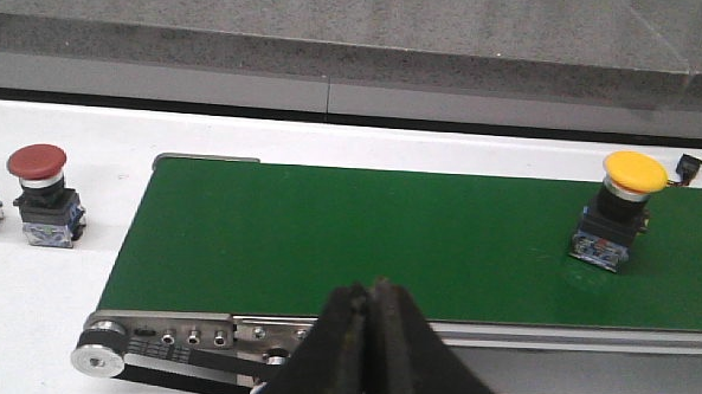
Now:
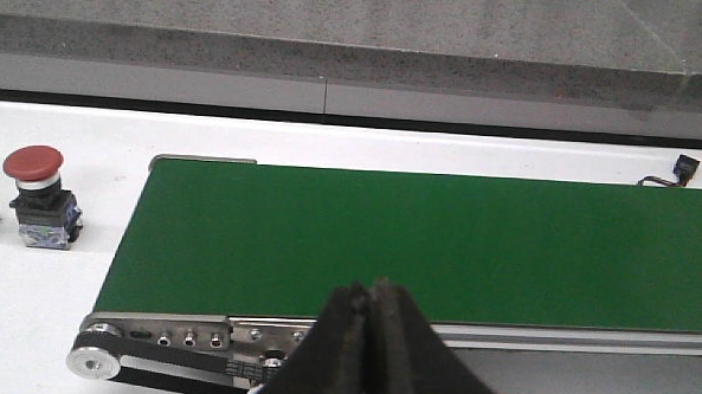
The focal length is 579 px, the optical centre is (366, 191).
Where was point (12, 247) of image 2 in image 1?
[15, 246]
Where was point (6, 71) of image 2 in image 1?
[9, 70]
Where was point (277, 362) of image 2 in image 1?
[281, 360]
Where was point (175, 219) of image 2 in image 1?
[179, 218]
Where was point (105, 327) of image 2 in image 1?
[109, 324]
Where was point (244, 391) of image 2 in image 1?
[248, 389]
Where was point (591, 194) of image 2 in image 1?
[594, 193]
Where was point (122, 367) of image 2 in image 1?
[126, 365]
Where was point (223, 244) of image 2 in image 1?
[226, 242]
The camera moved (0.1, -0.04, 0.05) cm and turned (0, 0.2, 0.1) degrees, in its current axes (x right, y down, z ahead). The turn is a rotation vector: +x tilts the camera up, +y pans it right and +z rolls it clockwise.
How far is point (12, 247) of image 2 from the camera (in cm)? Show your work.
Same point in image 1: (15, 246)
Lens distortion: small
Without the rotation = (15, 246) rotated by (0, -0.2, -0.1) degrees = (12, 247)
Disparity in x = 12 - 12 = 0 px, too small to triangulate
Depth by eye: about 45.1 cm
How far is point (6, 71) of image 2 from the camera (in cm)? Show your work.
Same point in image 1: (9, 70)
Lens distortion: small
Without the rotation = (9, 70) rotated by (0, -0.2, -0.1) degrees = (6, 70)
Disparity in y = 70 - 71 = -1 px, too small to triangulate
Depth by eye: about 59.2 cm
